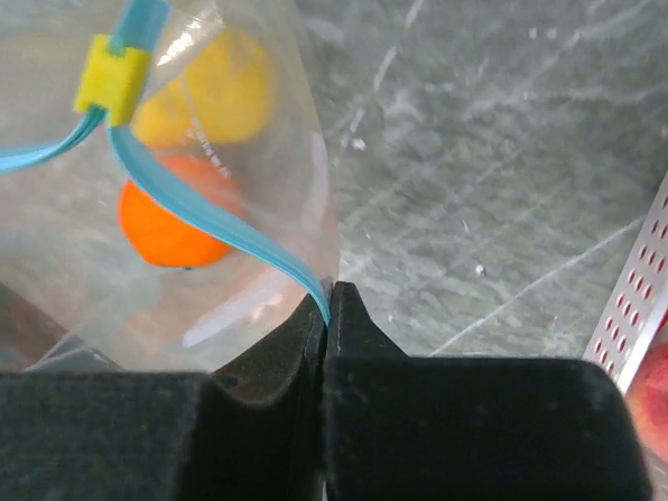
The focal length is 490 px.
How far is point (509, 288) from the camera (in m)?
0.310
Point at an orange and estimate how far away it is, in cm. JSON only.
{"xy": [169, 234], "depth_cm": 30.7}
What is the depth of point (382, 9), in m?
0.300
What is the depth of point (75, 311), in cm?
39.9
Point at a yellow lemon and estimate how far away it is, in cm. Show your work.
Pixel: (219, 94)
Endpoints: (166, 149), (268, 55)
Apparent span = √((268 − 166)² + (149 − 55)²) = 139 px
Real span ≈ 9.2 cm
Distance from the camera = focal length × real span ÷ apparent span = 490 × 9.2 ÷ 139 = 32.4 cm
